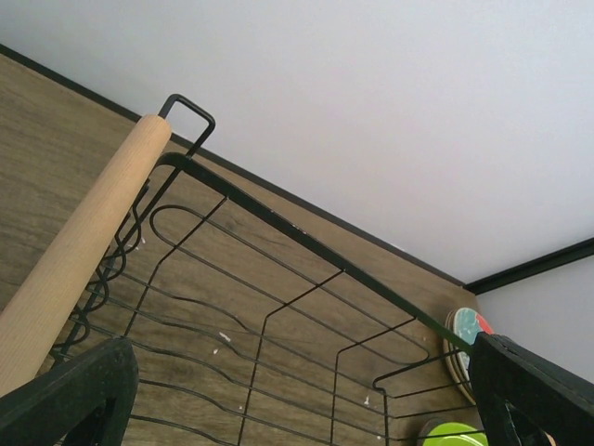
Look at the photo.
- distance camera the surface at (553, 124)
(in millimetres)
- 531 mm
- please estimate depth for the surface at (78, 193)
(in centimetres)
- 36.0 cm
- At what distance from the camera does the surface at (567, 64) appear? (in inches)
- 17.7 in
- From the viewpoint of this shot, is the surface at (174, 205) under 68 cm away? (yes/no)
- yes
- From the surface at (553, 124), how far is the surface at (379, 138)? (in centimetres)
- 25.9 cm
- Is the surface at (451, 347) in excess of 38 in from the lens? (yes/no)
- no
